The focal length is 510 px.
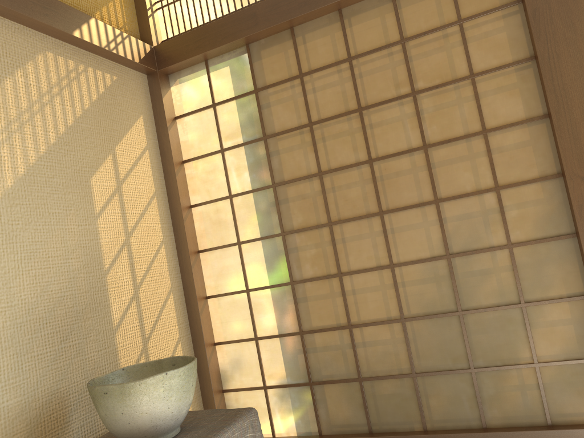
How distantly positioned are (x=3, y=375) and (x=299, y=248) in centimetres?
135

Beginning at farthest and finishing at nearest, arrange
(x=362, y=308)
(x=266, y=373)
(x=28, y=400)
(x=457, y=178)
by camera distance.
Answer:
(x=266, y=373)
(x=362, y=308)
(x=457, y=178)
(x=28, y=400)

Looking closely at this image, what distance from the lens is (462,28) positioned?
2.21 meters

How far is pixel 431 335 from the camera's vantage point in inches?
89.2

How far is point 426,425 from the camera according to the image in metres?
2.27

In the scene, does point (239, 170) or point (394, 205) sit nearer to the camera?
point (394, 205)

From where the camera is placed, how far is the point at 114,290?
7.28ft

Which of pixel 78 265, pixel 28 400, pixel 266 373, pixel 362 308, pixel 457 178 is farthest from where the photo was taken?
pixel 266 373

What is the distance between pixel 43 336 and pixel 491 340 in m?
1.79

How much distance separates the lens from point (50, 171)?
2028mm

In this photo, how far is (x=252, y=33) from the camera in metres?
2.51

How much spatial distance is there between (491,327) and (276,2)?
1.80 metres

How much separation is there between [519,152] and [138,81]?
1.91 meters

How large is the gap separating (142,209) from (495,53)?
69.8 inches

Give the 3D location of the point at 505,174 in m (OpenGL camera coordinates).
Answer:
(0.90, 0.19, -2.15)

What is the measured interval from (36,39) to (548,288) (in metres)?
2.36

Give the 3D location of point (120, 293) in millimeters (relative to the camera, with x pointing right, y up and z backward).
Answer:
(-761, -333, -2246)

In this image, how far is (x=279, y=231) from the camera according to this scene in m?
2.55

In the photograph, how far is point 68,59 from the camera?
2244mm

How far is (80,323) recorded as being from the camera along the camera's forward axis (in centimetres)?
201

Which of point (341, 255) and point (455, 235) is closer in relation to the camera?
point (455, 235)

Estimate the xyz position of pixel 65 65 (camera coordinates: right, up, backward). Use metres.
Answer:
(-0.99, 0.67, -2.22)

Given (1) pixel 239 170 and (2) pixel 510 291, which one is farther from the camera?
(1) pixel 239 170
